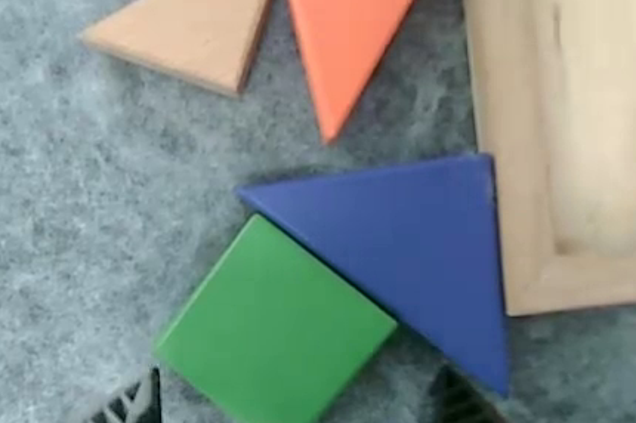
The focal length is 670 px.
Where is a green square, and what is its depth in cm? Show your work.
Location: (274, 332)
Opposite edges: (219, 407), (328, 267)
Apparent size = sqrt((328 - 219)^2 + (407 - 267)^2) = 177 px
Actual size ≈ 3.6 cm
Depth = focal length * actual size / apparent size = 670 * 3.6 / 177 = 13.6 cm
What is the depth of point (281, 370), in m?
0.134
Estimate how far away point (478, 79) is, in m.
0.130
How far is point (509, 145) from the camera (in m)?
0.126
